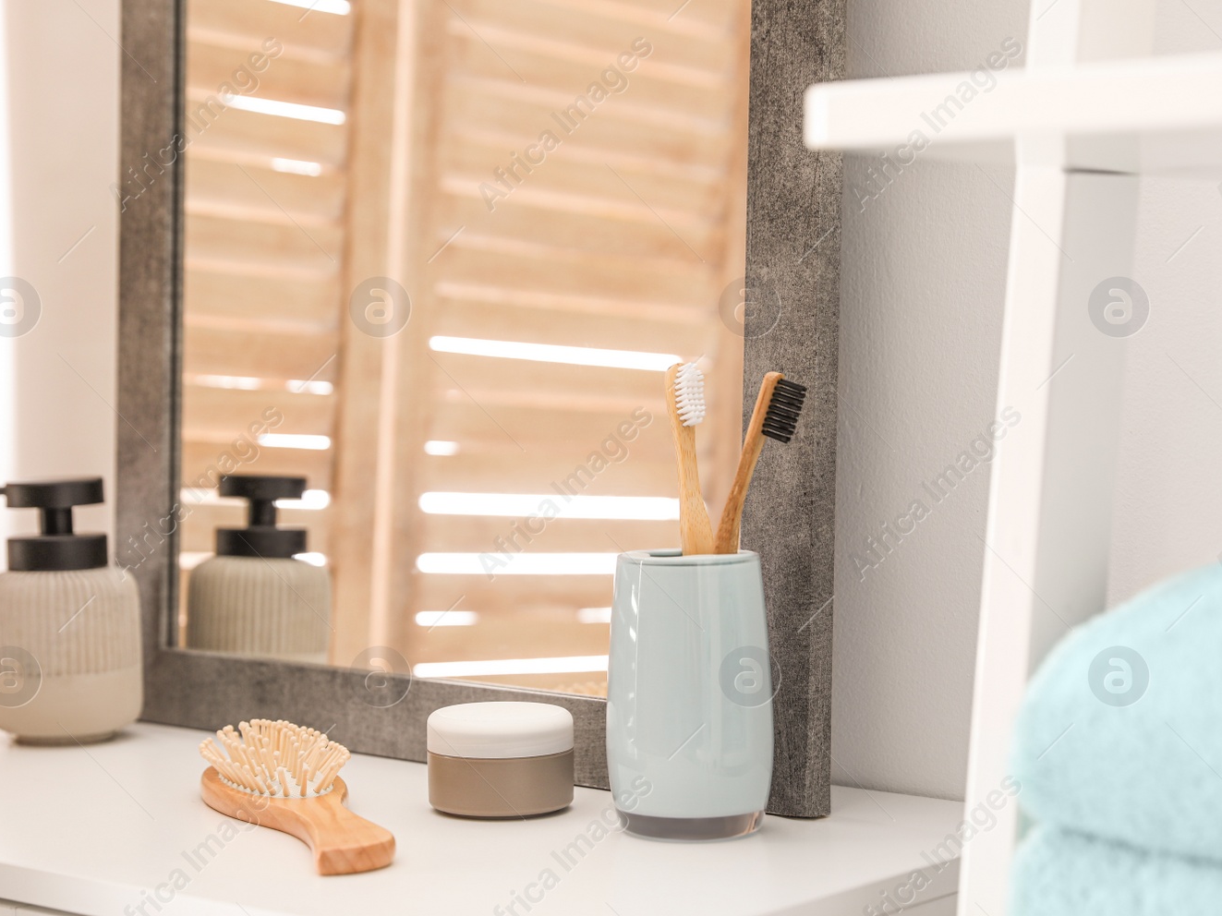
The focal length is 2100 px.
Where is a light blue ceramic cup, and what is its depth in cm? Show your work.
Location: (690, 694)
Edge pixels: (681, 553), (695, 839)
Apparent span = √((695 − 681)² + (839 − 553)²) = 286 px
Actual span ≈ 11.8 cm
Depth = focal length × actual span / apparent span = 2100 × 11.8 / 286 = 86.6 cm
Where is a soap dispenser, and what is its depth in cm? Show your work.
Location: (59, 623)
Edge pixels: (44, 482), (70, 741)
Apparent span = √((70 − 44)² + (741 − 482)²) = 260 px
Actual span ≈ 13.3 cm
Depth = focal length × actual span / apparent span = 2100 × 13.3 / 260 = 107.4 cm
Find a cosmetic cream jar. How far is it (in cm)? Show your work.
Location: (501, 760)
Edge pixels: (427, 760), (574, 758)
Apparent span = √((574 − 427)² + (760 − 758)²) = 147 px
Actual span ≈ 6.3 cm
Depth = focal length × actual span / apparent span = 2100 × 6.3 / 147 = 90.0 cm
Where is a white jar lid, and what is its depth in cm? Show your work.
Location: (501, 730)
Edge pixels: (427, 731), (574, 729)
Apparent span = √((574 − 427)² + (731 − 729)²) = 147 px
Actual span ≈ 6.3 cm
Depth = focal length × actual span / apparent span = 2100 × 6.3 / 147 = 90.0 cm
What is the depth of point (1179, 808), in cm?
58.0
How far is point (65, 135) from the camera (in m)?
1.203
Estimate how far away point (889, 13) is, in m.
0.948
